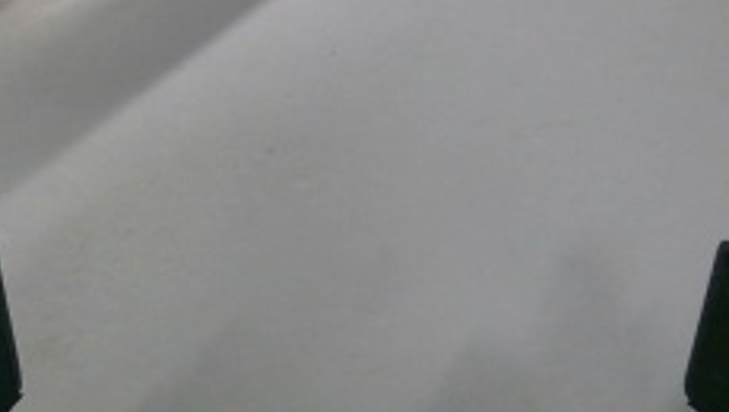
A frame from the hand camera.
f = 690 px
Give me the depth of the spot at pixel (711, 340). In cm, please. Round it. About 9 centimeters from the camera.
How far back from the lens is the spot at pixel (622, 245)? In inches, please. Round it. That's 5 inches.
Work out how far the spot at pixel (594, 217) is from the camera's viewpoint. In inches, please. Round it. Its depth is about 5 inches.
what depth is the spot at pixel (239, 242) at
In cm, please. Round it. The camera is 14 centimeters from the spot at pixel (239, 242).
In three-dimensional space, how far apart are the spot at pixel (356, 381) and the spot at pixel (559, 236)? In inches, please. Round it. Straight line: 2 inches.
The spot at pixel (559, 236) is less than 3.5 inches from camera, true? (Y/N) N.
